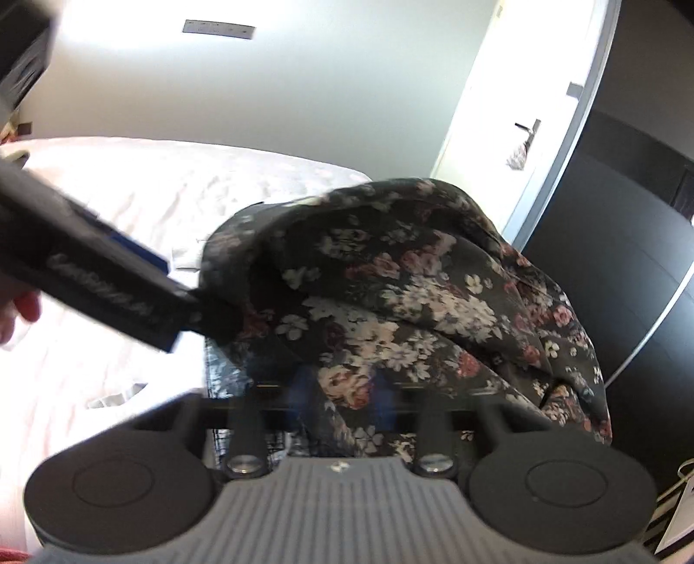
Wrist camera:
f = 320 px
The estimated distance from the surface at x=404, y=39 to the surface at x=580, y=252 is 1.6 m.
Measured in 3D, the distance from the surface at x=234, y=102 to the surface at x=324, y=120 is 0.6 m.
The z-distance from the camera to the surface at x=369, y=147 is 2.0 m.
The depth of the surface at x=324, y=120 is 1.8 m.
